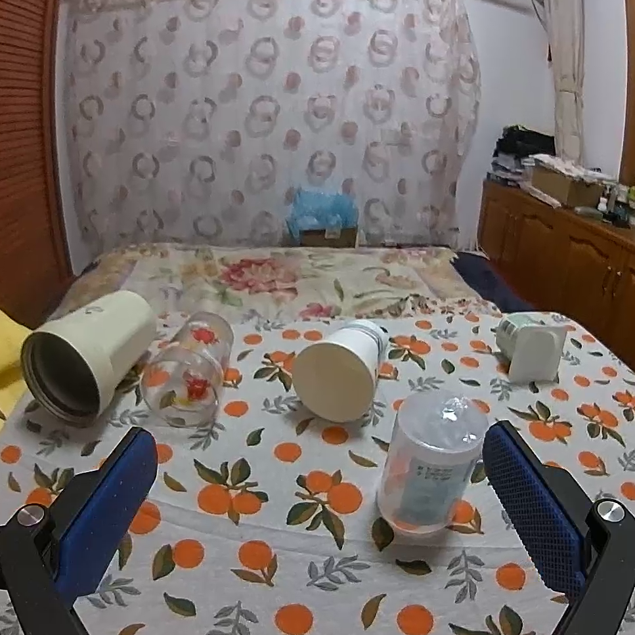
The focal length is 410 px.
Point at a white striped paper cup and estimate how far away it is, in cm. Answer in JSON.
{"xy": [339, 370], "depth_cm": 31.3}
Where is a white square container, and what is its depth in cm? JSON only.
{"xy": [532, 344], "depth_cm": 37.1}
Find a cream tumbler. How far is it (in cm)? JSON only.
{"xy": [86, 357], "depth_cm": 27.2}
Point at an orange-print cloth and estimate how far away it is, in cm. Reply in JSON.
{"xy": [295, 562], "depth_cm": 21.4}
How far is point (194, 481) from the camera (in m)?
0.266
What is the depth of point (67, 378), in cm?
32.7
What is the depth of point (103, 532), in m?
0.072
